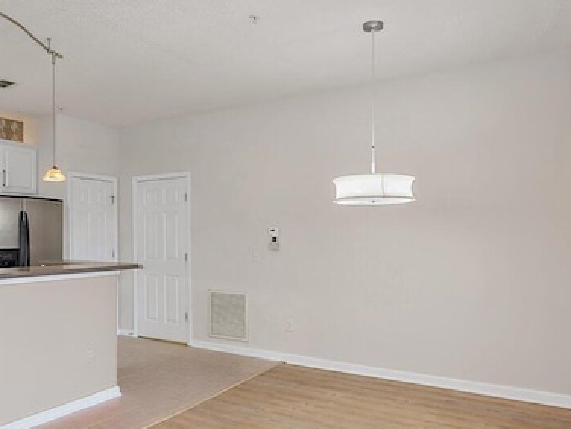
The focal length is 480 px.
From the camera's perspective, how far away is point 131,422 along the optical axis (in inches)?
128

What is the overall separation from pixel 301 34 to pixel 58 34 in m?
1.72

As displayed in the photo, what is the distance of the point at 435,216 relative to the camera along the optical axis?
4253 millimetres

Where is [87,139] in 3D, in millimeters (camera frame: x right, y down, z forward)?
(-2455, -918, 5910)

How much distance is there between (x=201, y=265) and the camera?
220 inches

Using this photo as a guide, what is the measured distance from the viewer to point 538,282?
3.83 m

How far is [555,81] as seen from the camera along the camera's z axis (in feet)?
12.7

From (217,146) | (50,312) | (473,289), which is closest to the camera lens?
(50,312)

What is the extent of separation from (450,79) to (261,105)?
1.93 metres

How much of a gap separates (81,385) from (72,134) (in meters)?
3.32

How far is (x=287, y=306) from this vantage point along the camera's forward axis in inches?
196

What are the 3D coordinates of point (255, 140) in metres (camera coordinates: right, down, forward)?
(-0.33, -0.79, 5.25)

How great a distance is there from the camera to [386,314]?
443 cm

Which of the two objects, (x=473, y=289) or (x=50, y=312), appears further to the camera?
(x=473, y=289)

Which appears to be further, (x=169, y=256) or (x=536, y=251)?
(x=169, y=256)

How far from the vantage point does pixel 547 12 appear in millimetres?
3246

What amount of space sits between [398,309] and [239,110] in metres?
2.74

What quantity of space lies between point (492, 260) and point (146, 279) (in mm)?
4084

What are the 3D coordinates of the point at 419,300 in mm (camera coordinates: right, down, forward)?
(1199, 776, 4274)

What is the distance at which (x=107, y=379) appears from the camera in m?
3.74

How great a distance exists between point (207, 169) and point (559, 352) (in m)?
3.90

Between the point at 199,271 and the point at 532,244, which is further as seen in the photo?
the point at 199,271

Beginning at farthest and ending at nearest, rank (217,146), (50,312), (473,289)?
(217,146)
(473,289)
(50,312)
